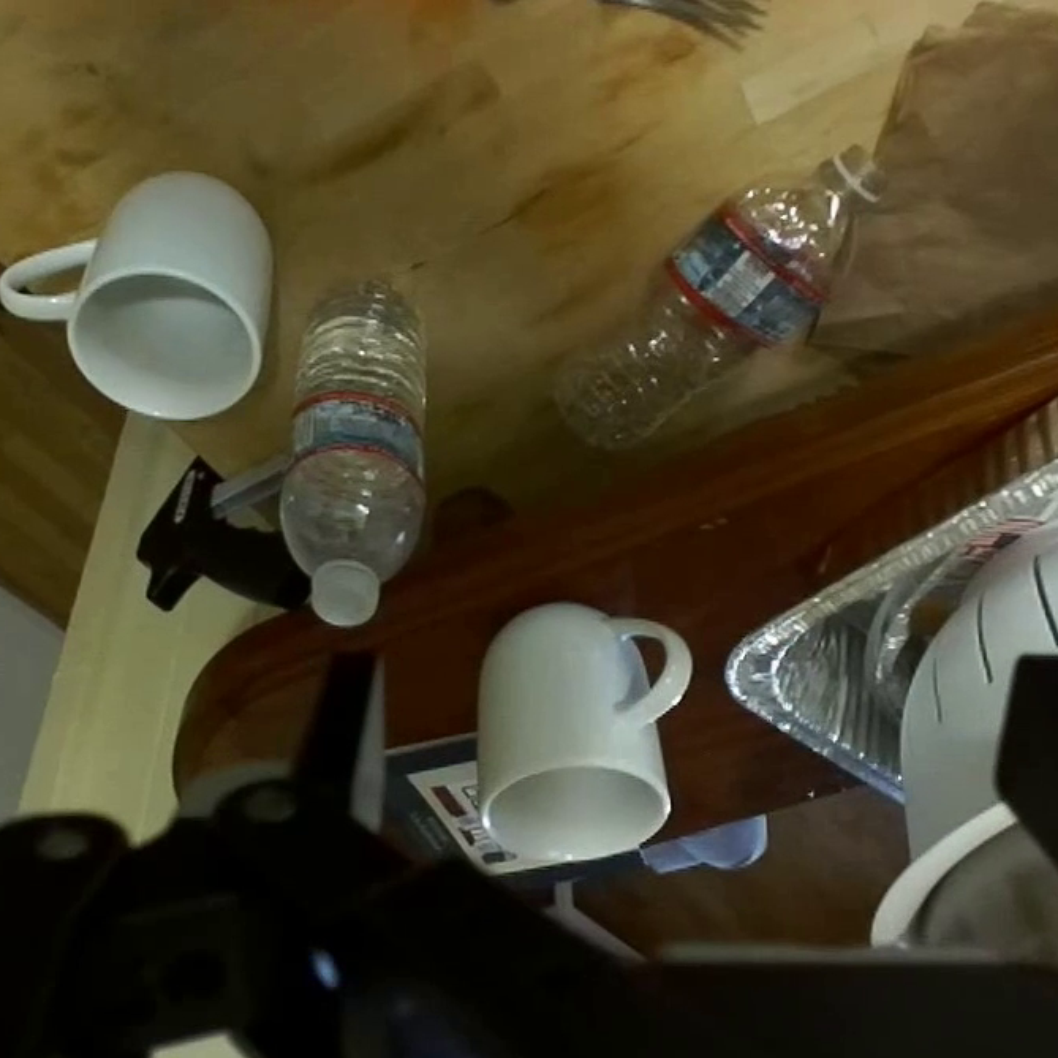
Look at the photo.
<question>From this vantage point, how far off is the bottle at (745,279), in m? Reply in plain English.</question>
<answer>Measured from the camera, the bottle at (745,279) is 0.541 m away.</answer>
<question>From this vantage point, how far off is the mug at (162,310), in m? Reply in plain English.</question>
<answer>Measured from the camera, the mug at (162,310) is 0.546 m away.</answer>
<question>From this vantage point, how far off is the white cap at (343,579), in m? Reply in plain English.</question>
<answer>Measured from the camera, the white cap at (343,579) is 0.478 m away.</answer>
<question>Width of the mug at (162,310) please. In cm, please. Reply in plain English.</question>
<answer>To fit around the mug at (162,310), the fingers should spread 10.3 cm.</answer>
